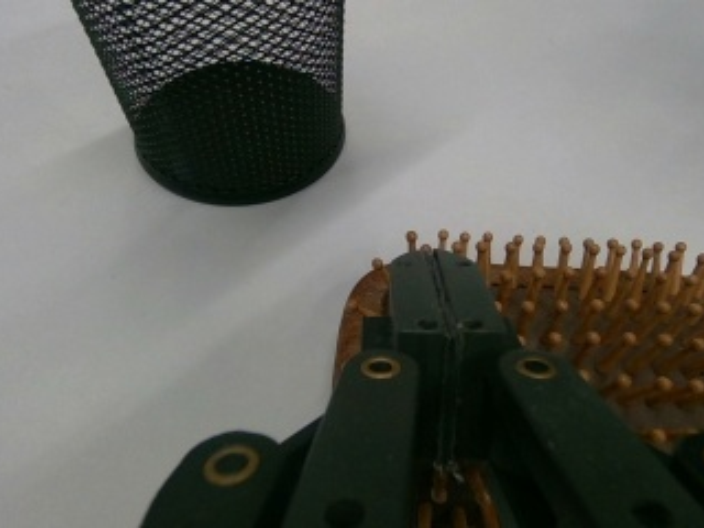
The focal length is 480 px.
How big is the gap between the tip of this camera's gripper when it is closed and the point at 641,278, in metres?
0.06

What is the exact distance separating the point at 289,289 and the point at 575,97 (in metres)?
0.17

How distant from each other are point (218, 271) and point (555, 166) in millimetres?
143

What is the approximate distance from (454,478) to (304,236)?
106 mm

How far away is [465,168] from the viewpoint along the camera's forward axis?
19.5 centimetres

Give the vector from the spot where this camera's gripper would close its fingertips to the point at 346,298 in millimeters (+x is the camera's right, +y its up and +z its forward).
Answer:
(-18, -4, 44)

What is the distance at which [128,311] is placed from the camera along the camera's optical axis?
0.15m

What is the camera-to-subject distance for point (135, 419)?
13.2 centimetres

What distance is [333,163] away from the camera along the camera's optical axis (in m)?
0.19

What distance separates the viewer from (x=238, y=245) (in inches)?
6.60

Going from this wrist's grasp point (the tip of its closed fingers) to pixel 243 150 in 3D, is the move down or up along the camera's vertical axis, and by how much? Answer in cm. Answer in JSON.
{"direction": "up", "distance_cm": 4.5}

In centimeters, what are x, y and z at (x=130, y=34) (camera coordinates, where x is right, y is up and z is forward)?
(-5.8, 6.1, 13.0)

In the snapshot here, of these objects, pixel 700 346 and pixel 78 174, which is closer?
pixel 700 346

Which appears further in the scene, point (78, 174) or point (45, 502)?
point (78, 174)

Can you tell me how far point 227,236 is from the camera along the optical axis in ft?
0.56

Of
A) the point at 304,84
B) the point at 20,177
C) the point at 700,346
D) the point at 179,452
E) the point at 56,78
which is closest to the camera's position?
the point at 700,346

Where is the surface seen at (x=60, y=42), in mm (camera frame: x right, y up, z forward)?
(-137, 104, 232)

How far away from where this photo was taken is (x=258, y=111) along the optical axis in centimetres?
15.2

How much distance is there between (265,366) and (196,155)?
7.4 cm

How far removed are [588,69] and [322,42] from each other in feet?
0.55

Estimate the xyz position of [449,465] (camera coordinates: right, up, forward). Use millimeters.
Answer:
(17, -35, 82)

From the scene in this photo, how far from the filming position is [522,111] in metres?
0.22

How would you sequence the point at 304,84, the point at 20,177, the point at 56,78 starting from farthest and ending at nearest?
the point at 56,78 → the point at 20,177 → the point at 304,84

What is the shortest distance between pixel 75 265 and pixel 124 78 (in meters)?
0.06

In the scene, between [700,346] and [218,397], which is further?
[218,397]

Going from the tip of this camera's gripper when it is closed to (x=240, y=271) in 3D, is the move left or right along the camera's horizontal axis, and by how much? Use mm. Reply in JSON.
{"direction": "left", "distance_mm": 53}

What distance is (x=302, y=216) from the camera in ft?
0.58
